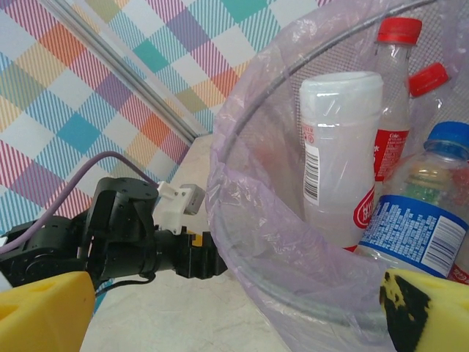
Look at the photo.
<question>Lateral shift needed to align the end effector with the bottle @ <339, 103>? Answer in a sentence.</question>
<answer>For the fingers to line up with the bottle @ <339, 103>, the hand should shift 6.8 cm to the right.</answer>
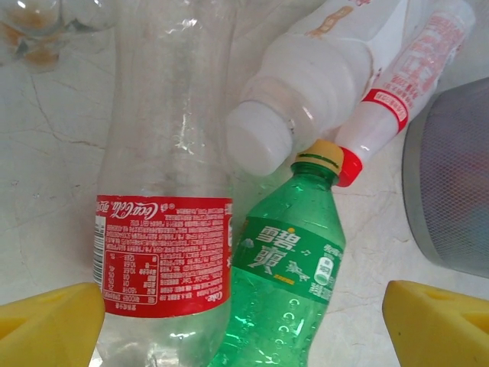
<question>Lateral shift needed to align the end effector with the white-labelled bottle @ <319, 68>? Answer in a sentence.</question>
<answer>For the fingers to line up with the white-labelled bottle @ <319, 68>, the hand should shift 4.2 cm to the right.</answer>
